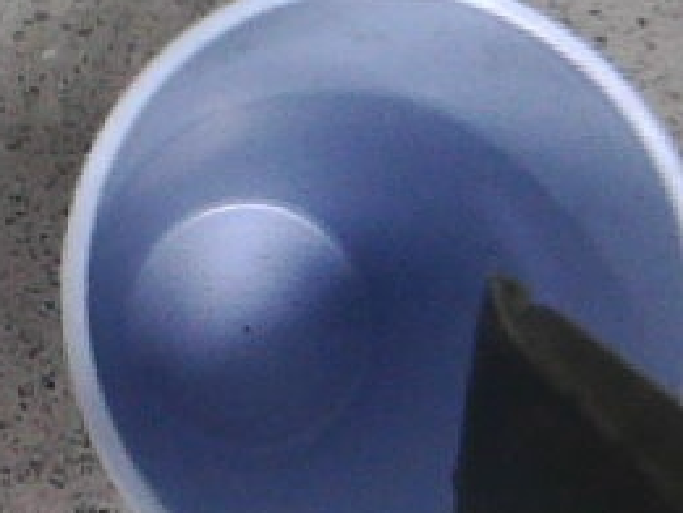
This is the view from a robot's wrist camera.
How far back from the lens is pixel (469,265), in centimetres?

Close to 22.0 centimetres.

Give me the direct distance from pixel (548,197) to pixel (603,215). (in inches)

It comes to 0.5 inches.

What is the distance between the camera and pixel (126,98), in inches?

Roughly 5.8 inches.

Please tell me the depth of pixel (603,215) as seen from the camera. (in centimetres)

I'd say 17.8 centimetres.

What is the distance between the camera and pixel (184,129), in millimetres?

Maybe 200 millimetres.

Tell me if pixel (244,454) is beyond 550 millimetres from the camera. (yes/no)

No.

